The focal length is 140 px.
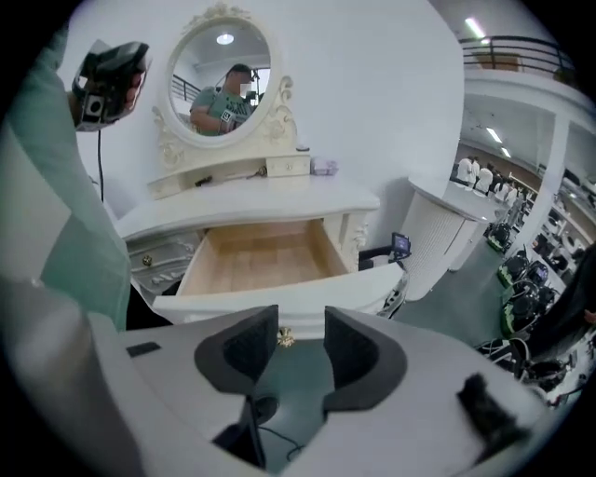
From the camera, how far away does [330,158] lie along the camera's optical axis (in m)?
0.512

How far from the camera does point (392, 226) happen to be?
1013mm

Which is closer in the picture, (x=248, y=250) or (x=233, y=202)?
(x=233, y=202)

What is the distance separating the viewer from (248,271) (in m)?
0.349

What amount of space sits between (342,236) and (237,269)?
0.313m

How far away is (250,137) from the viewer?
503 mm

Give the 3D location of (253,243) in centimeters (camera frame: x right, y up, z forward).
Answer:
(-14.7, -1.4, 43.3)

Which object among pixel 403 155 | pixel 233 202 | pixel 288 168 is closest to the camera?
pixel 233 202

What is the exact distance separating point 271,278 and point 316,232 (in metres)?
0.174

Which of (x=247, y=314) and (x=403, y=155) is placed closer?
(x=247, y=314)

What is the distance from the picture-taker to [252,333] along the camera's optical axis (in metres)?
0.072

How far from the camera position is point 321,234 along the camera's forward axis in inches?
14.01

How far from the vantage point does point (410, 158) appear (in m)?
0.704

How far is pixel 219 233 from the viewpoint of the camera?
0.395m

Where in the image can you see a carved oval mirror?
[222,79]

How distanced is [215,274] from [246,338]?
330 millimetres

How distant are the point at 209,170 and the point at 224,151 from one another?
107 mm

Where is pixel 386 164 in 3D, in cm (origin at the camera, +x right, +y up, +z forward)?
(52.3, 45.0, 70.6)
